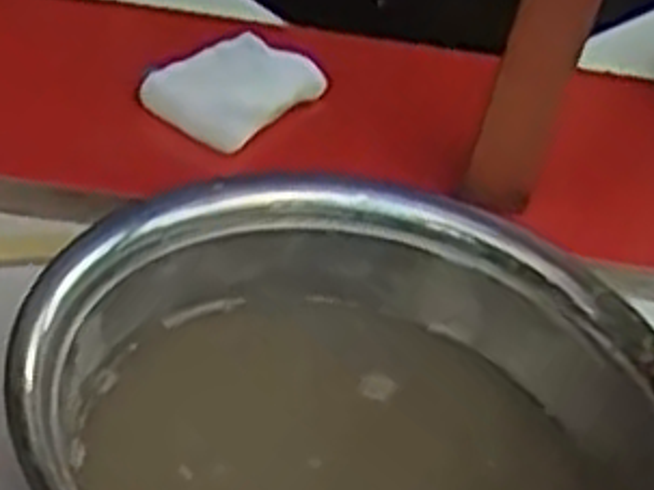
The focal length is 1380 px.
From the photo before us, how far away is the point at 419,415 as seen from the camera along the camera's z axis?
0.604 meters

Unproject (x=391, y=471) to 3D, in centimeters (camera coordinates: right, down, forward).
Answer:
(2.7, 9.4, 57.7)

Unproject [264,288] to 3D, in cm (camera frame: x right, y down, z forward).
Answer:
(-2.9, 2.0, 63.2)

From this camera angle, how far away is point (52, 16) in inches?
38.51

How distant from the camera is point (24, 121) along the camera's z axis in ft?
3.366

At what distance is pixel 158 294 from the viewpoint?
601 mm

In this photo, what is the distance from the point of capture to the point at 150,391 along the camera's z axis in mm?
585

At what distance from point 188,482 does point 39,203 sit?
223 millimetres

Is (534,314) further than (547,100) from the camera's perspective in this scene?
No

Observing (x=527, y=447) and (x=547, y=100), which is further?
(x=547, y=100)

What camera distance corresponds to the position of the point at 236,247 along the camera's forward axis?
625 millimetres

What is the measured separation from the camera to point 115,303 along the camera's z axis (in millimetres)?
590

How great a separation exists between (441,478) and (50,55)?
0.548m

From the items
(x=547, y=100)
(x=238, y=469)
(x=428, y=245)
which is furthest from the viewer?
(x=547, y=100)

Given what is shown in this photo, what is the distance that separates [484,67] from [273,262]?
24.9 cm

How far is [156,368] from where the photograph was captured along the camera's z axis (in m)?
0.591

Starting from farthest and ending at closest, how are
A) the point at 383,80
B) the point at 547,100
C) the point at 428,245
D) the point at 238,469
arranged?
1. the point at 383,80
2. the point at 547,100
3. the point at 428,245
4. the point at 238,469

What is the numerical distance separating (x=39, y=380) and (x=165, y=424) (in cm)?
7.7

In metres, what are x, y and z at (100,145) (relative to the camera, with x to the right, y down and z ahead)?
(-0.166, -0.073, 1.002)

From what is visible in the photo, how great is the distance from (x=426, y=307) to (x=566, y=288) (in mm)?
65

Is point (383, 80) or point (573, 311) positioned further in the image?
point (383, 80)

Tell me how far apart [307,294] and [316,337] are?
2.3 cm

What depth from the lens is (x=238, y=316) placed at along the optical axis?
0.619 metres
